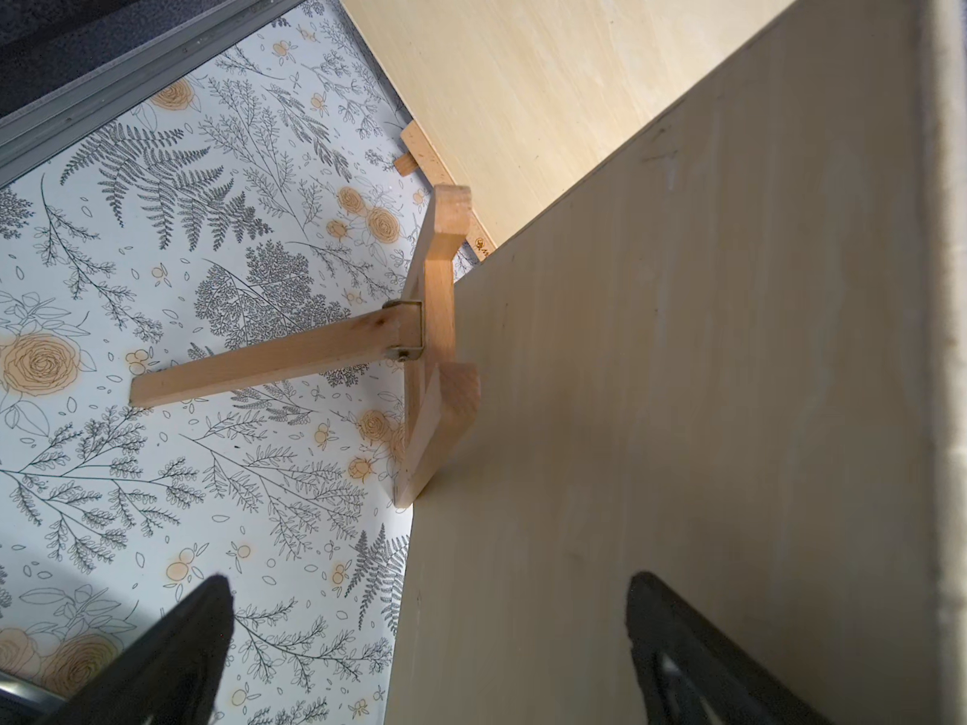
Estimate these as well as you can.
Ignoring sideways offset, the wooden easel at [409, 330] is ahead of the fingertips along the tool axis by 10.8 centimetres.
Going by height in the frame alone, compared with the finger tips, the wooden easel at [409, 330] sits higher.
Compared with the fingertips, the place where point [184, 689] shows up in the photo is lower.
